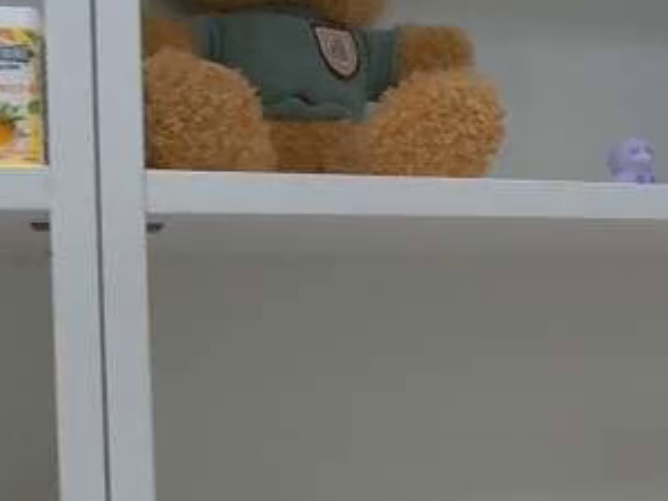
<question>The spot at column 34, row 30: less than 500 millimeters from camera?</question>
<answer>Yes</answer>
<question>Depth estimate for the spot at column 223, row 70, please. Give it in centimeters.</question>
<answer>42.6 centimeters or so.</answer>
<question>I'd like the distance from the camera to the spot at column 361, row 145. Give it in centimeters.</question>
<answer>The camera is 46.7 centimeters from the spot at column 361, row 145.</answer>
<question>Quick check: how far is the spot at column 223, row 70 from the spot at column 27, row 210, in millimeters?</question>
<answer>They're about 119 millimeters apart.</answer>
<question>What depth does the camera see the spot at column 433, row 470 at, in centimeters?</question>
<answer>It's about 64.9 centimeters away.</answer>
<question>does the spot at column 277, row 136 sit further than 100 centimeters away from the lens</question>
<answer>No</answer>
